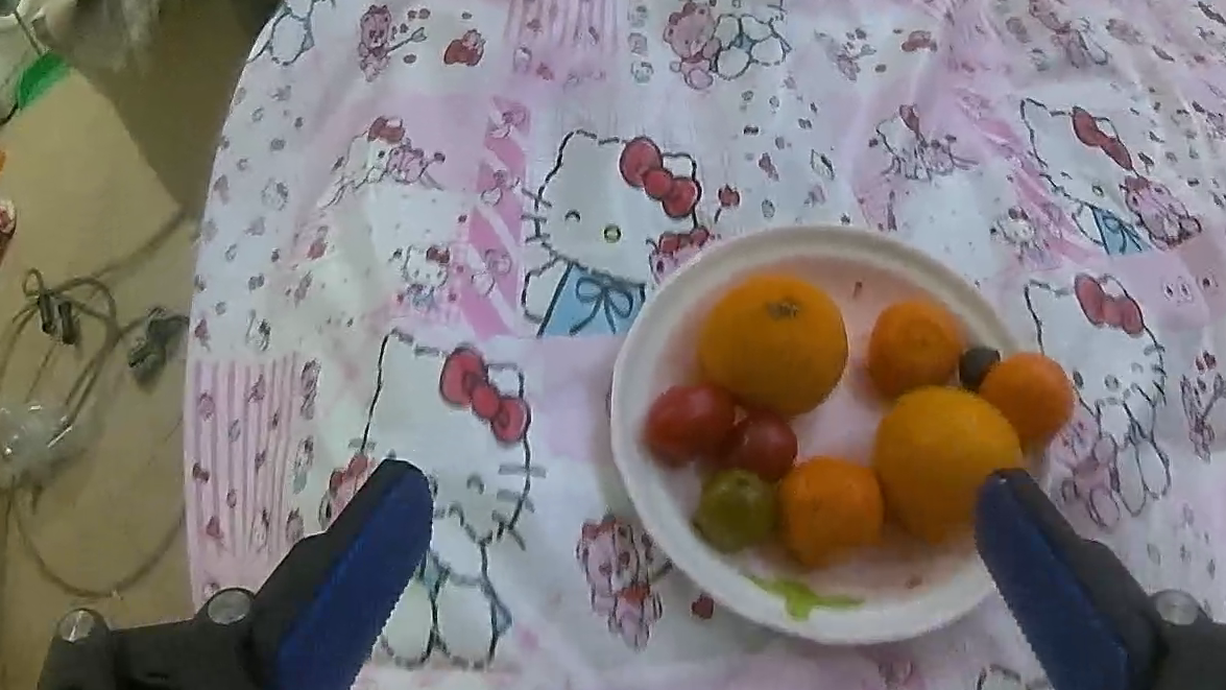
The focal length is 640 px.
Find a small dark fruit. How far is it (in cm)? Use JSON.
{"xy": [979, 366], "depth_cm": 27.6}
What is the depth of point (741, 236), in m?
0.31
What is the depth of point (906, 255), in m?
0.32
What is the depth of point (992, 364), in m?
0.28
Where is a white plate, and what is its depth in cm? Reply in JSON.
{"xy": [654, 513], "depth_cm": 23.1}
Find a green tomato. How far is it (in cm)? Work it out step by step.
Pixel: (736, 510)
Opposite edges: (696, 510), (776, 512)
Size in pixels = sqrt((776 - 696)^2 + (512 - 510)^2) = 80 px
Actual size ≈ 3.1 cm
Distance = focal length * actual size / size in pixels = 640 * 3.1 / 80 = 24.8 cm
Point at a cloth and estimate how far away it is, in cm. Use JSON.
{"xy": [801, 55], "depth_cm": 40.6}
